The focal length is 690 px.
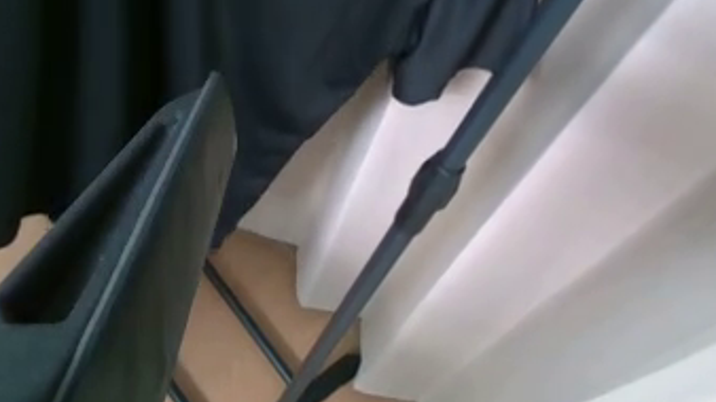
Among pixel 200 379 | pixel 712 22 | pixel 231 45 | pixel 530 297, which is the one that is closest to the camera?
pixel 712 22

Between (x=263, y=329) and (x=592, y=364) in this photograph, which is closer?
(x=592, y=364)

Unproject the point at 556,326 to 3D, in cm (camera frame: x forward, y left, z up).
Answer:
(84.3, -24.9, -15.7)

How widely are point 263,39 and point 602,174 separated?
0.363m

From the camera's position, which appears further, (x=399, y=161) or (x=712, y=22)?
(x=399, y=161)

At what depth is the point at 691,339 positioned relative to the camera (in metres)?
0.602

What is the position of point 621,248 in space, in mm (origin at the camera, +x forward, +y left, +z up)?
(731, -293, -53)

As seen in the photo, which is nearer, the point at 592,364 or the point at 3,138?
the point at 3,138

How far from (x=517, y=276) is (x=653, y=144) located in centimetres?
29.5

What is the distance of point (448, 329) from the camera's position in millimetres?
1020

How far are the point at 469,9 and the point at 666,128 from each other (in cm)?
21.3

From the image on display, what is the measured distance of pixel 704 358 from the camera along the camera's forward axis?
598mm

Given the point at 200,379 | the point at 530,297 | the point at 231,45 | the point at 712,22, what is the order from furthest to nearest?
the point at 200,379 → the point at 530,297 → the point at 231,45 → the point at 712,22

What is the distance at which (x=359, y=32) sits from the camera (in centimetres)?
65.3

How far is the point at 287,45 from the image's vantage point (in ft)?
2.141

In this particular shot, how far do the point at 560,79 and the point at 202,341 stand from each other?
81.6 centimetres

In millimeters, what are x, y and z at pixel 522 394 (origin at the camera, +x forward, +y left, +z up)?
(896, -218, -253)

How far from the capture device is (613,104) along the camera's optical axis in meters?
0.603

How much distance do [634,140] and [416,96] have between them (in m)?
0.218

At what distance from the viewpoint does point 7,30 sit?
53.0 cm

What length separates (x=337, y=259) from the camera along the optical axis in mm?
1152

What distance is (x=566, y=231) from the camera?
0.761 meters

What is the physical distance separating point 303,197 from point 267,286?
0.612 feet
